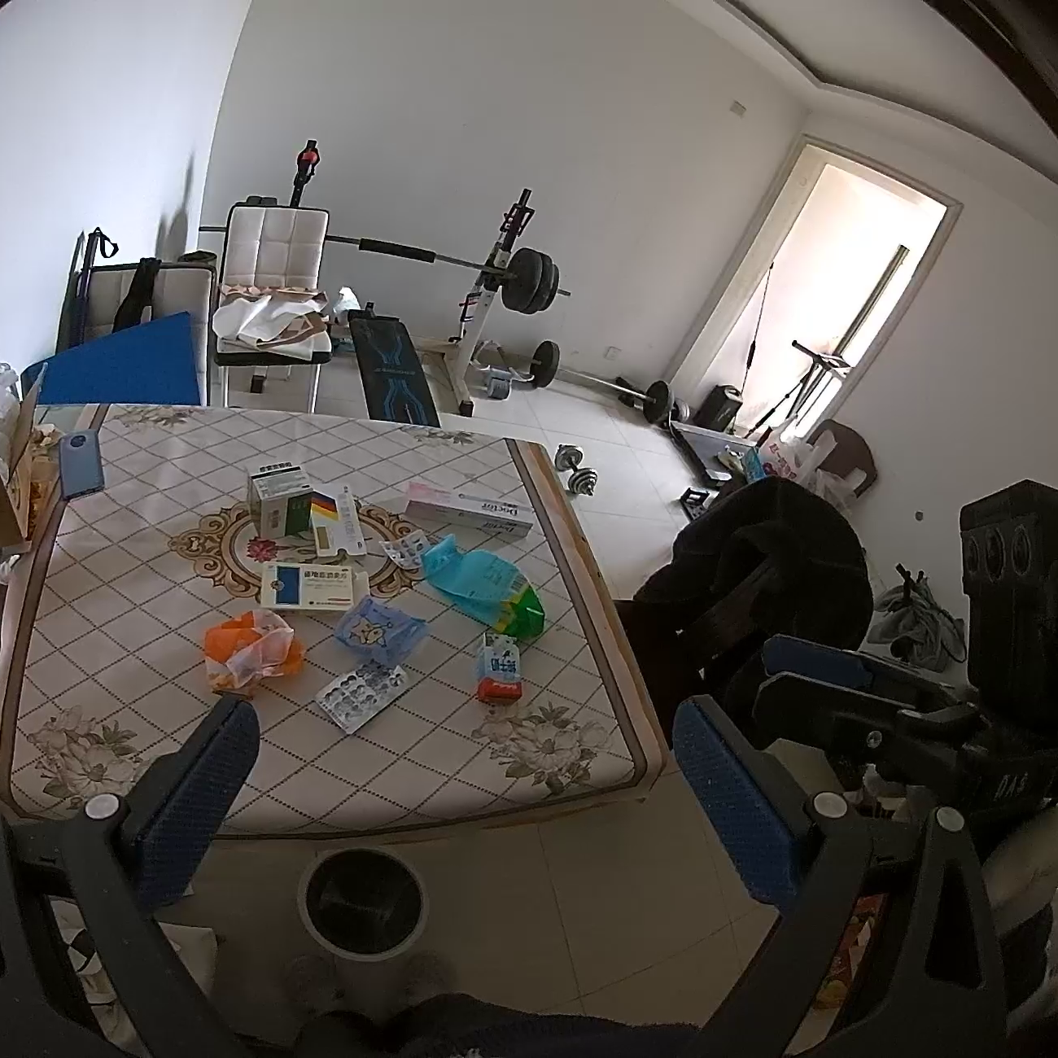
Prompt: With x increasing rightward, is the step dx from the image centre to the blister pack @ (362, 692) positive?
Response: no

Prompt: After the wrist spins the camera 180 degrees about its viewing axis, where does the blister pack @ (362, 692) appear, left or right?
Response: right

